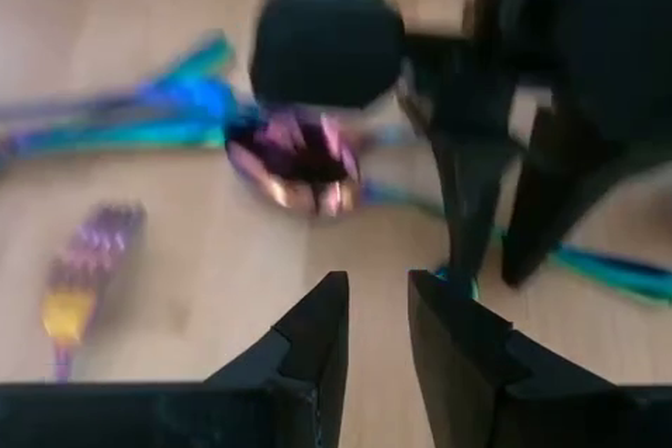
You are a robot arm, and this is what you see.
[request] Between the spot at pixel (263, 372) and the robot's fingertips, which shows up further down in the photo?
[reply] The spot at pixel (263, 372).
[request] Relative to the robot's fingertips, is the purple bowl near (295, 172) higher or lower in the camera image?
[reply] Higher.
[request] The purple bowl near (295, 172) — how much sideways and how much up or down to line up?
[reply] 3.1 centimetres to the left, then 0.3 centimetres up.
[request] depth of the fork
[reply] About 20.1 centimetres.
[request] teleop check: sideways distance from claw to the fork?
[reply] 12.8 centimetres to the left.
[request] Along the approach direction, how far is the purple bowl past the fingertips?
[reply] About 10.8 centimetres.
